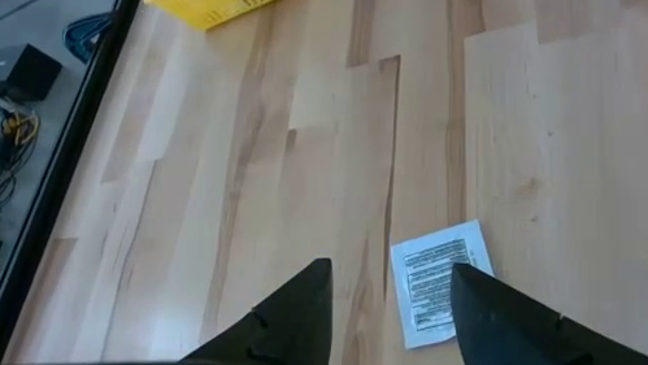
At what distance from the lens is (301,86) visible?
331 millimetres

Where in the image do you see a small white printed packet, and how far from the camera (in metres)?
(436, 281), 0.210 metres

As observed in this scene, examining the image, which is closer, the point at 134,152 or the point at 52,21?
the point at 134,152

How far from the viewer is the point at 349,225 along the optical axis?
0.254 metres

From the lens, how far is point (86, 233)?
0.396 meters

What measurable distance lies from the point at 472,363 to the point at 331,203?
186 millimetres

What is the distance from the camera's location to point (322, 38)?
34.3cm

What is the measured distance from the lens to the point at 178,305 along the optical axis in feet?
0.979

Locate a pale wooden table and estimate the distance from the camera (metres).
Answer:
(248, 164), 0.324 metres

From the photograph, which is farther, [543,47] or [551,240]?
[543,47]

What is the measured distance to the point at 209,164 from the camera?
0.347m

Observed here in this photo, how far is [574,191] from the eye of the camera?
19.6 centimetres

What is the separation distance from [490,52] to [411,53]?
54mm

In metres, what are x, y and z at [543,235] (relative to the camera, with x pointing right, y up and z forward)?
(0.106, -0.026, 0.195)

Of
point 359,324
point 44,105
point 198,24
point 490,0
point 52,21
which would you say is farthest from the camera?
point 52,21

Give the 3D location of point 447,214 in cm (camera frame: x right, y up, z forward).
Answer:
(6.7, -1.8, 22.5)

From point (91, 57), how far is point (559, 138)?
19.61 inches

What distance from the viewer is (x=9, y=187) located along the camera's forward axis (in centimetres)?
254.2

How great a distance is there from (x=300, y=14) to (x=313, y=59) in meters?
0.059
